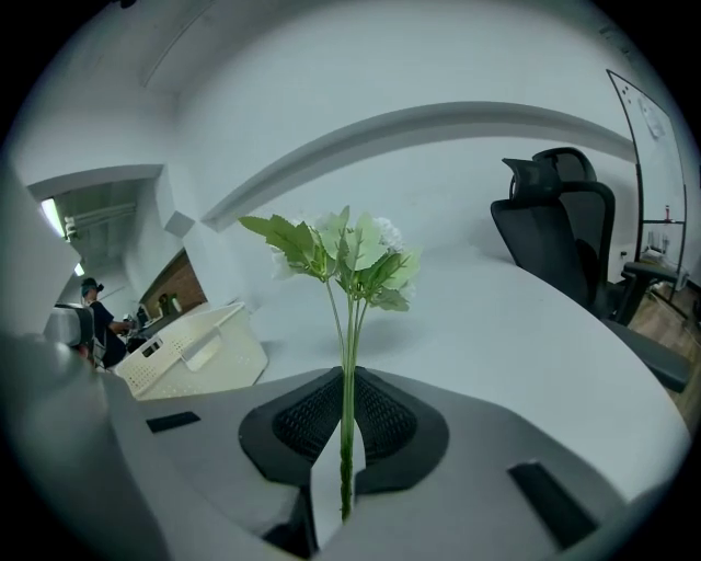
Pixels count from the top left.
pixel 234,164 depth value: 83.9 centimeters
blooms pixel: 353,254
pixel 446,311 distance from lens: 32.0 centimeters
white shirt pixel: Not visible
